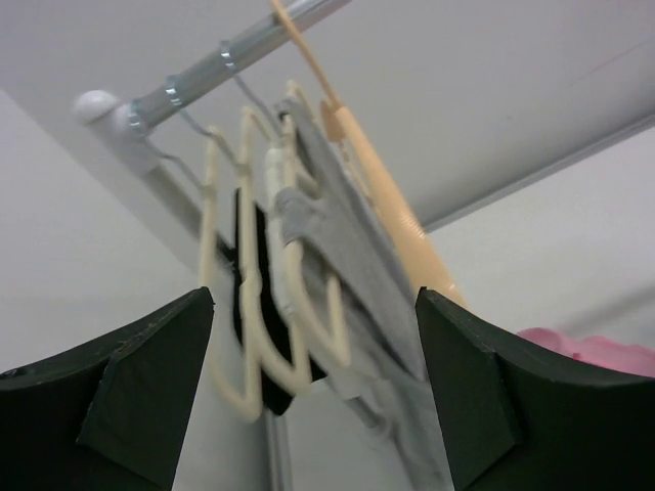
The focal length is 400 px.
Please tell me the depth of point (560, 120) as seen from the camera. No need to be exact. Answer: 0.85 metres
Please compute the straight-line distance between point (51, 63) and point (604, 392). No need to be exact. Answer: 0.84 metres
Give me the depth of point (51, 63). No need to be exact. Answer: 0.65 metres
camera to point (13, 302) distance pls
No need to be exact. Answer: 0.47 metres
